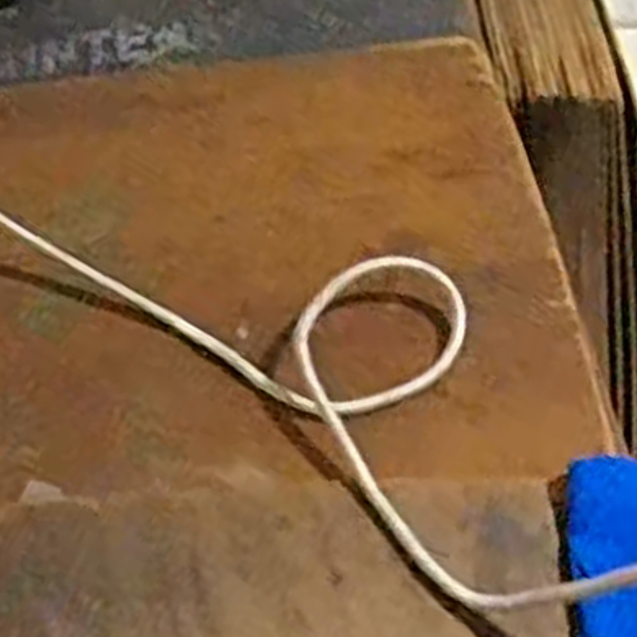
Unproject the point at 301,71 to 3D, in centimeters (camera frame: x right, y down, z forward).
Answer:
(-1.1, -16.5, 78.0)

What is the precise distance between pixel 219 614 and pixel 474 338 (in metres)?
0.201

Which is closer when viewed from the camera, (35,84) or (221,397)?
(221,397)

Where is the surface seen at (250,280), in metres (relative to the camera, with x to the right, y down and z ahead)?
(-0.039, -0.022, 0.687)

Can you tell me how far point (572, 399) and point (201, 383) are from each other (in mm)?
202

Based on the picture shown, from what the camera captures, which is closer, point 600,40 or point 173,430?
point 173,430

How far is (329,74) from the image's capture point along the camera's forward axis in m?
0.775

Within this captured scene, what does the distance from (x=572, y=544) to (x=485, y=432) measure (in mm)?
74

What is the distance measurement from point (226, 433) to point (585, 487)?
7.47 inches

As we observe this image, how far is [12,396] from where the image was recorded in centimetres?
66.1

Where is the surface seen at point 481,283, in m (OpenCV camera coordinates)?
(0.093, -0.020, 0.668)

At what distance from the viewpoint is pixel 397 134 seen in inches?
29.03

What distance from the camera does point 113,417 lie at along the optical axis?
646 mm

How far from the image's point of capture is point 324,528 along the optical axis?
59.8 cm

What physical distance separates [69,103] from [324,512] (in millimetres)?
339

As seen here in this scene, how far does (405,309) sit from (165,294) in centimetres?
13.9

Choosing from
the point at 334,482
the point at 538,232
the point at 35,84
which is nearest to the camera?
the point at 334,482

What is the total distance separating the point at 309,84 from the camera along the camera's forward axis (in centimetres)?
77.3

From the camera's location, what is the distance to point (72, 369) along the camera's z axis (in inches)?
26.26

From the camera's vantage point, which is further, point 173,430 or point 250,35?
point 250,35

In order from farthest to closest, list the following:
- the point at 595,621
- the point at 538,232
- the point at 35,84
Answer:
the point at 35,84, the point at 538,232, the point at 595,621

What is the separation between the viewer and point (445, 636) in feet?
1.837

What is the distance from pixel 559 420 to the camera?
2.043 ft
